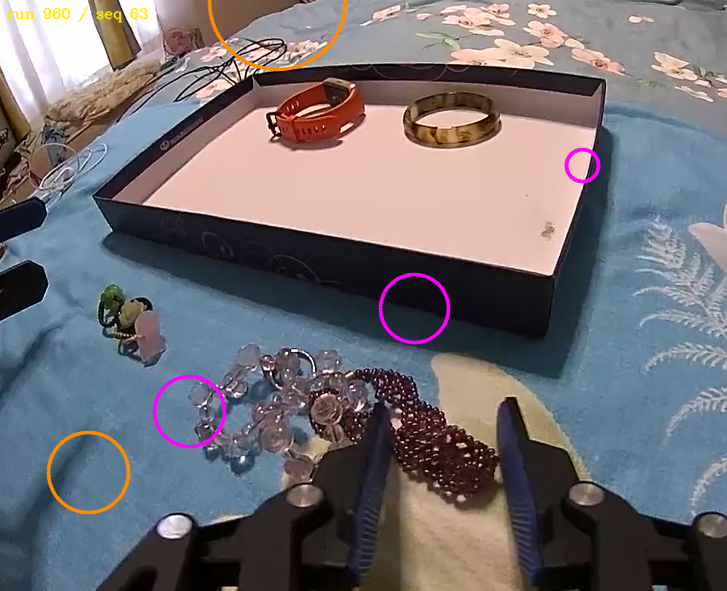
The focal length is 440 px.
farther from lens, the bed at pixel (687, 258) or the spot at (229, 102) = The spot at (229, 102)
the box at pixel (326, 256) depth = 16.6 centimetres
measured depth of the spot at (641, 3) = 83.8 centimetres
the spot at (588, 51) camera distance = 53.3 centimetres
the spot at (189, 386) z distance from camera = 16.7 centimetres
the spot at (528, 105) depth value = 24.9 centimetres
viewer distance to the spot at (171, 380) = 17.2 centimetres
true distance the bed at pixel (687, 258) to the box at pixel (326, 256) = 15.2 centimetres
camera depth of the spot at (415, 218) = 20.2 centimetres
